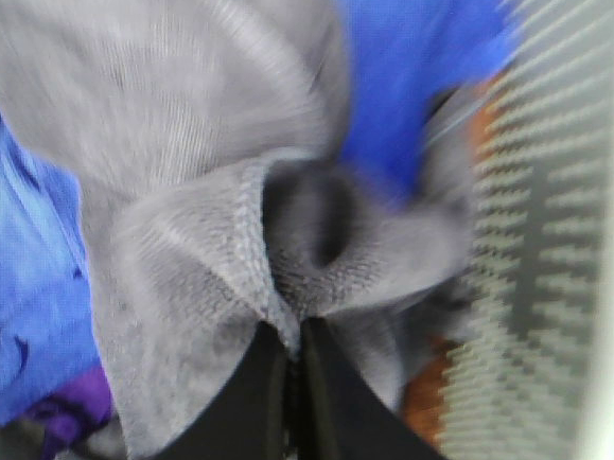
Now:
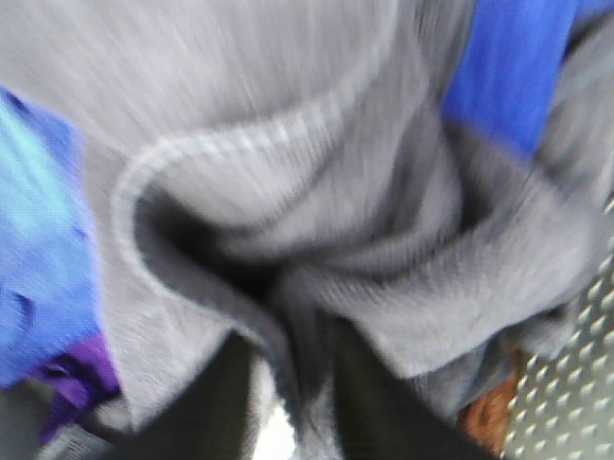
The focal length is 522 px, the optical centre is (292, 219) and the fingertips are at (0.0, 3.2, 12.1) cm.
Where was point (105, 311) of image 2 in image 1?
[98, 335]
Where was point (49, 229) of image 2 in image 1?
[47, 277]
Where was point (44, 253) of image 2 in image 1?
[41, 300]
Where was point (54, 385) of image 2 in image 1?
[44, 424]
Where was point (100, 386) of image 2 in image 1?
[87, 420]
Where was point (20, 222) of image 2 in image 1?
[23, 273]
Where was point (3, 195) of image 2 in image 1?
[10, 251]
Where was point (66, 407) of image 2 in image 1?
[57, 441]
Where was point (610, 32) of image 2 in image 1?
[462, 96]
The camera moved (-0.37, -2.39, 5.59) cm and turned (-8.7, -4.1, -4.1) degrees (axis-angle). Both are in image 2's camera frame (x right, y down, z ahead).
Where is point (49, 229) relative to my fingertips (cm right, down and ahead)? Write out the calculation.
In image 1: (47, 277)
Lens distortion: small
Corrected for the turn = (47, 277) rotated by (8.7, 4.1, 4.1) degrees = (91, 181)
Shift in y = 181 - 229 = -48 px
Pixels from centre = 181 - 219 = -38 px
Depth = (focal length * move down - pixels from centre * move ahead) / shift = (522 * (-2.39) - (-38) * 5.59) / (-48) = (-1247.58 - (-212.42)) / (-48) = -1035.16 / (-48) = 21.6 cm
Right of the camera = (x - centre x) * depth / focal length = (49 - 292) * 21.6 / 522 = -10.1 cm
Down from the camera = (y - centre y) * depth / focal length = (229 - 219) * 21.6 / 522 = 0.4 cm
Offset = (right, down, depth) - fingertips = (-10.1, 0.4, 21.6) - (0.0, 3.2, 12.1) = (-10.1, -2.8, 9.5) cm
Between the fingers? no
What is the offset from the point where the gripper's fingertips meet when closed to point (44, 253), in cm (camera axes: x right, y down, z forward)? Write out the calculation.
In image 1: (41, 300)
Lens distortion: small
Corrected for the turn = (41, 300) rotated by (8.7, 4.1, 4.1) degrees = (85, 203)
Shift in y = 203 - 253 = -50 px
Pixels from centre = 203 - 219 = -16 px
Depth = (focal length * move down - pixels from centre * move ahead) / shift = (522 * (-2.39) - (-16) * 5.59) / (-50) = (-1247.58 - (-89.44)) / (-50) = -1158.14 / (-50) = 23.2 cm
Right of the camera = (x - centre x) * depth / focal length = (44 - 292) * 23.2 / 522 = -11.0 cm
Down from the camera = (y - centre y) * depth / focal length = (253 - 219) * 23.2 / 522 = 1.5 cm
Offset = (right, down, depth) - fingertips = (-11.0, 1.5, 23.2) - (0.0, 3.2, 12.1) = (-11.0, -1.7, 11.1) cm
Between the fingers? no
